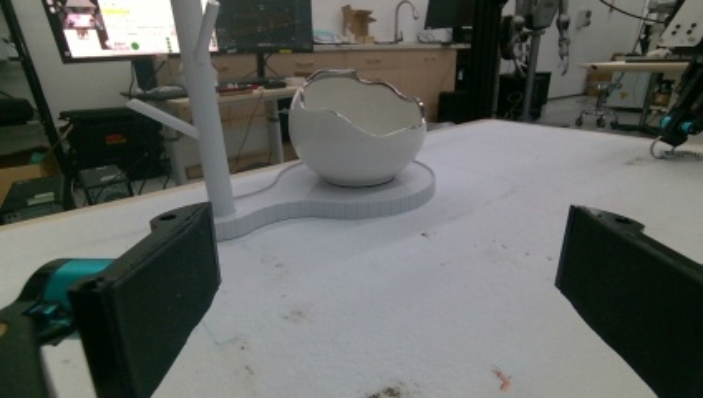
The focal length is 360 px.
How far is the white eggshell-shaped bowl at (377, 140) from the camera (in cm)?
33.6
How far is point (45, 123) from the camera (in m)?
2.16
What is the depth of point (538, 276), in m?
0.23
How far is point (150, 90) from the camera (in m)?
1.55
